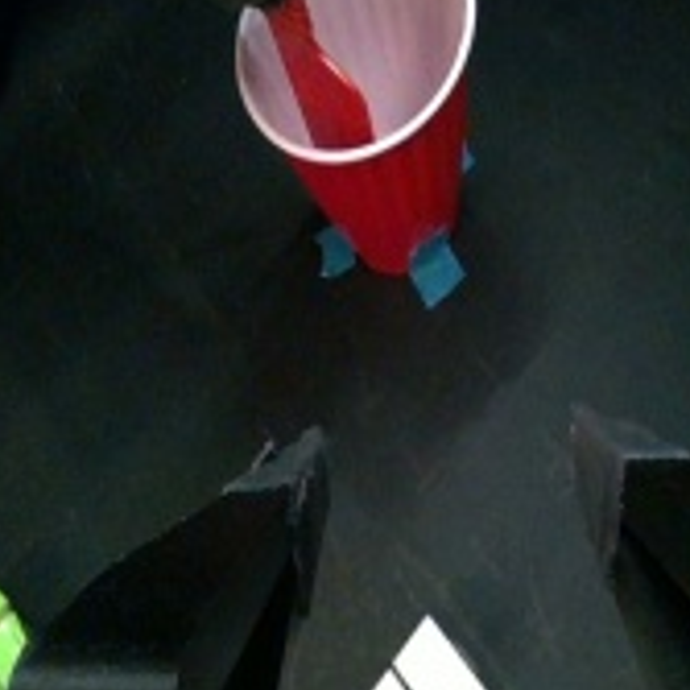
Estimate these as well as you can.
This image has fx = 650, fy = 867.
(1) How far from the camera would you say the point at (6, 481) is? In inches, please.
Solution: 14.4
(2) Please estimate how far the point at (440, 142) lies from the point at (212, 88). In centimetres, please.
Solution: 21.3
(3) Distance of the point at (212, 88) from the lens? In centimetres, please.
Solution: 42.5
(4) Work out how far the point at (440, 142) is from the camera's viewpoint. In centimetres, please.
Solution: 26.1
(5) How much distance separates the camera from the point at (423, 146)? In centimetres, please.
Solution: 25.4
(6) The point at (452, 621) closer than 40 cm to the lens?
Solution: Yep
